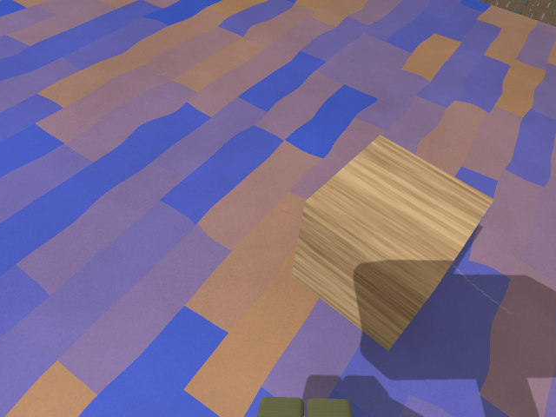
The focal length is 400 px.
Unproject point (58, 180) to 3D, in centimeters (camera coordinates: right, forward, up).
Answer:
(-9.3, 17.8, 1.2)

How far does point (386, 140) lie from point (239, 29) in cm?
17.3

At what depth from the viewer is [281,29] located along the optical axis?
0.277m

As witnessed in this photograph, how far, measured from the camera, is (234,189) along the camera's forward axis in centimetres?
18.1

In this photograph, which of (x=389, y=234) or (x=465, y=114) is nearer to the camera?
(x=389, y=234)

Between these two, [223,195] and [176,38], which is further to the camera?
[176,38]

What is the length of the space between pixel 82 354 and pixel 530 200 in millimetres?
200

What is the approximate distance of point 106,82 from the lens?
0.224m

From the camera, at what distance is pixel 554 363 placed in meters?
0.139

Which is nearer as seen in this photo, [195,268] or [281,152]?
[195,268]

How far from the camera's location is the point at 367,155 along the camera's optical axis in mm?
136

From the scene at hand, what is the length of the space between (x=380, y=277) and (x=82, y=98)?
0.180m

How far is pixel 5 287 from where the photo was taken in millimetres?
145

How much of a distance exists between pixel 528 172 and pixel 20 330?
23.0cm

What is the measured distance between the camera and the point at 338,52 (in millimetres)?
264

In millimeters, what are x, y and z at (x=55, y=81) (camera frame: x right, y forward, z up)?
(-118, 221, 68)

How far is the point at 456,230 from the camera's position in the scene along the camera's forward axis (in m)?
0.118

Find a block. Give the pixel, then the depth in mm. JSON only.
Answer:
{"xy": [384, 236], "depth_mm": 115}
